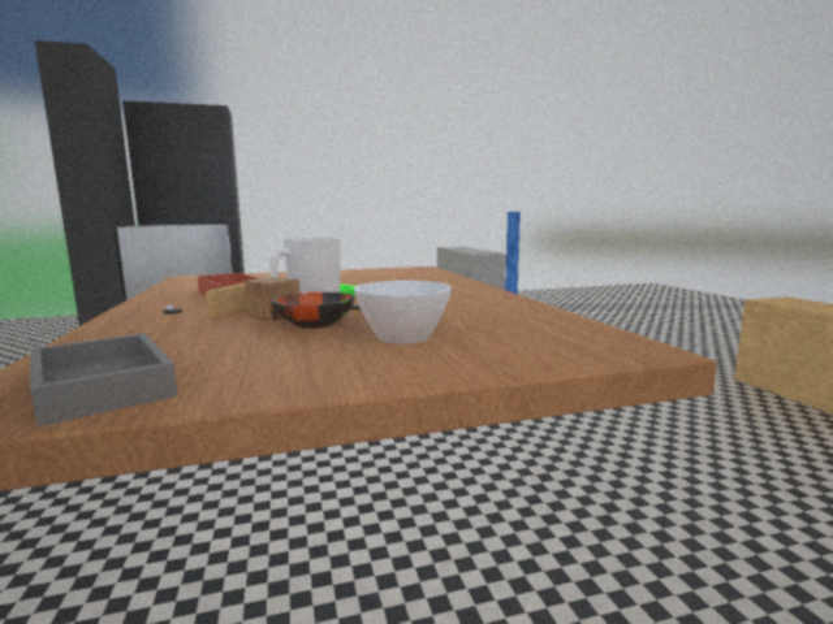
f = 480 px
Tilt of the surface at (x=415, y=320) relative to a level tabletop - 65 deg
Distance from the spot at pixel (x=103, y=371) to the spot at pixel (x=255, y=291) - 20 cm
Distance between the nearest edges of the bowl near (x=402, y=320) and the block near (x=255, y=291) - 12 cm
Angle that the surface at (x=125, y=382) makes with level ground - 90 deg
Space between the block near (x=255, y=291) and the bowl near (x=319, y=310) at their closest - 1 cm
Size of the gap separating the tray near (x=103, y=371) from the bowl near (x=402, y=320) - 16 cm
